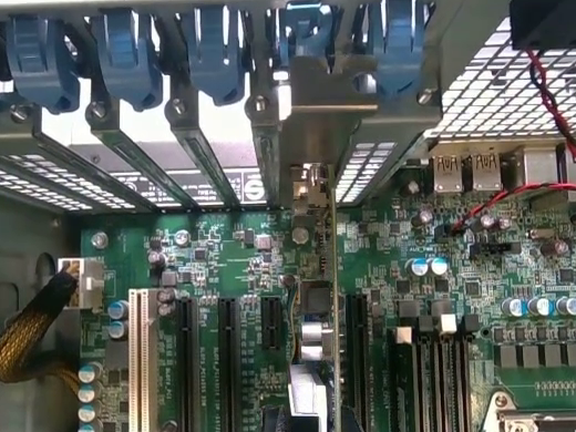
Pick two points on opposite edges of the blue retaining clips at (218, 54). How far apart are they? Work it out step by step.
Real span ~ 1.1 cm
Opposite edges: (190, 57), (239, 53)
Span in the image = sqrt((239 - 190)**2 + (57 - 53)**2) = 49 px
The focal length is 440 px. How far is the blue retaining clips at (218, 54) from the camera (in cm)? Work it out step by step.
Depth = focal length * real span / span in the image = 440 * 1.1 / 49 = 9.9 cm
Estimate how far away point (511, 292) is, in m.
0.211
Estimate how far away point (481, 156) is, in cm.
20.0
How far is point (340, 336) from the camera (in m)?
0.210
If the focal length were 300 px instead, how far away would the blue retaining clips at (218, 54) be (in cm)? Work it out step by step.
Depth = focal length * real span / span in the image = 300 * 1.1 / 49 = 6.7 cm
